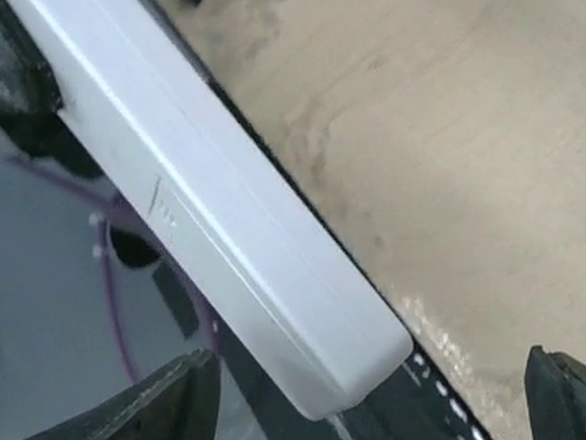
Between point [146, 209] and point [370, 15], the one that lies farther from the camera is point [370, 15].
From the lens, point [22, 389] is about 618mm away.
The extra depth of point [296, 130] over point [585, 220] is 146mm.
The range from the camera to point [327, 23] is 487mm.
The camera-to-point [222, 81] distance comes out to 547mm.
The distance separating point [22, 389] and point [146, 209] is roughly 511mm.
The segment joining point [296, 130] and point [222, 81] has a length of 94mm.
